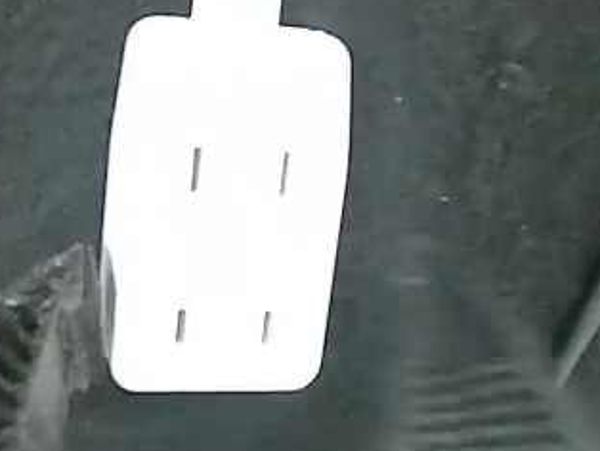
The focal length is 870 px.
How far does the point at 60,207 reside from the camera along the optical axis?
0.125 meters

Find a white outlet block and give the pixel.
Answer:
(224, 203)

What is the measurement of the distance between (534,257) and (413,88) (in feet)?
0.123

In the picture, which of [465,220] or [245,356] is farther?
[465,220]

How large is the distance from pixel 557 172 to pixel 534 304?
23 mm

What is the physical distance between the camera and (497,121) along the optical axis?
0.463 feet

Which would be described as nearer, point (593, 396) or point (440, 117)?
point (440, 117)

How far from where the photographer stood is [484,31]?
0.444 feet

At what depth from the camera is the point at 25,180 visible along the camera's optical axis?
4.80 inches

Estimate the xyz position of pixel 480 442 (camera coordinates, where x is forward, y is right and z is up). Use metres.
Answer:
(0.095, 0.018, -0.022)

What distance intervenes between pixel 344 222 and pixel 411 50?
2.8cm

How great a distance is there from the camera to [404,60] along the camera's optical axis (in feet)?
0.436

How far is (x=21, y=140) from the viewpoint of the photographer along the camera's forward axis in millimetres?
120

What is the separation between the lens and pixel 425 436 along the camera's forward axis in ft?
0.316

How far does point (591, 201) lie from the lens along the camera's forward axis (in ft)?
0.497

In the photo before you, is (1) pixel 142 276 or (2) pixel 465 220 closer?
(1) pixel 142 276

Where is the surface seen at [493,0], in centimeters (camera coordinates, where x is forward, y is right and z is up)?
(13.4, 2.9, 3.4)

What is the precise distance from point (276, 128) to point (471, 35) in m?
0.038
